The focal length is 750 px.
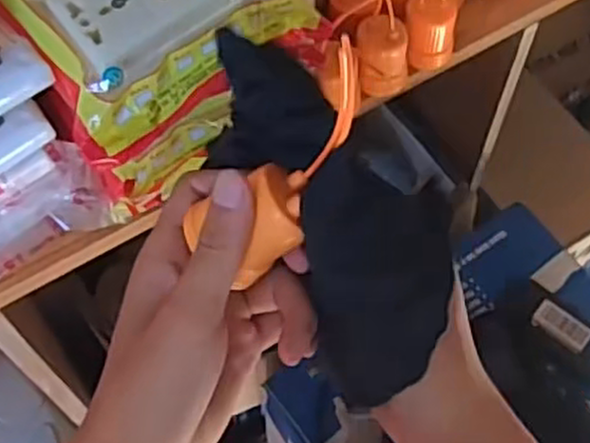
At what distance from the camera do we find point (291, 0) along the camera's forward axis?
0.413 m

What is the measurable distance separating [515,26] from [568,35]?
0.426m

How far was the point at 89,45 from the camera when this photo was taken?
0.384 meters

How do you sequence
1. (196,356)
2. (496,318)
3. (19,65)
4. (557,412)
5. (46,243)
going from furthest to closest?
(496,318)
(557,412)
(46,243)
(19,65)
(196,356)

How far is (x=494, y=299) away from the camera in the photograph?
68.3cm

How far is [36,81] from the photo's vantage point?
15.55 inches

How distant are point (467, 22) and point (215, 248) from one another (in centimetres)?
40.8

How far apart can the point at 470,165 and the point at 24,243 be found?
0.490 meters

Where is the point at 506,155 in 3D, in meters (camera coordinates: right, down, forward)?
(0.239, -0.075, 0.832)

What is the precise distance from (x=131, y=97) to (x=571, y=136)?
0.586 m

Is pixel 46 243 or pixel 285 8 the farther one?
pixel 46 243

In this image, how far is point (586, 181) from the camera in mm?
825

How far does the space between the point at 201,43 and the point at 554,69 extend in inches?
28.38

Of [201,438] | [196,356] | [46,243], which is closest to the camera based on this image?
[196,356]

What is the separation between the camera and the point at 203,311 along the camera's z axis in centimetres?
29.7

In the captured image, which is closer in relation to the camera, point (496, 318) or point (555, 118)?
point (496, 318)

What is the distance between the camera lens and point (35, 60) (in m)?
0.391

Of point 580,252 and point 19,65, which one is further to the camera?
point 580,252

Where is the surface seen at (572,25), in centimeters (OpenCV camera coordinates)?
(37.0, -26.2, 98.0)

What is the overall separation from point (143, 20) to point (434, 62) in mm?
261

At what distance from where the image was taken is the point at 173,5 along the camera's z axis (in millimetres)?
394

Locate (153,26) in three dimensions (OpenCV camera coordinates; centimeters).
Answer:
(-7.3, -10.1, 39.1)

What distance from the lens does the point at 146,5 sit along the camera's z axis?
39.1 cm
